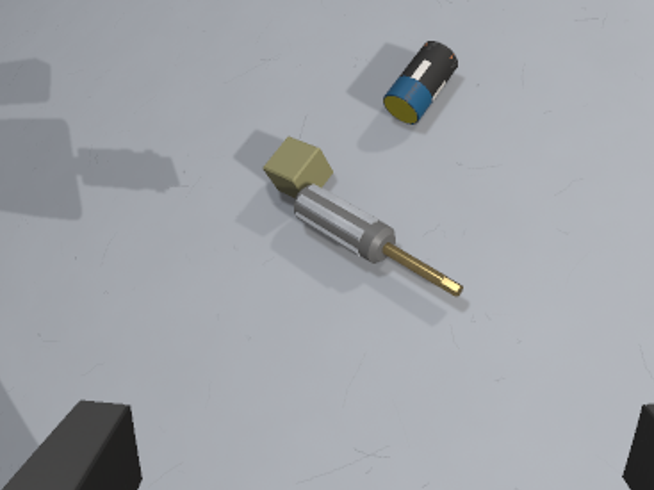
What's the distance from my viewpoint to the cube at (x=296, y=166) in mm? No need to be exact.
337 mm
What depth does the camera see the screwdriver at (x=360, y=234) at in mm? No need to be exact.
303 mm
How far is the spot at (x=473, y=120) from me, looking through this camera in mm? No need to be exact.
343 mm
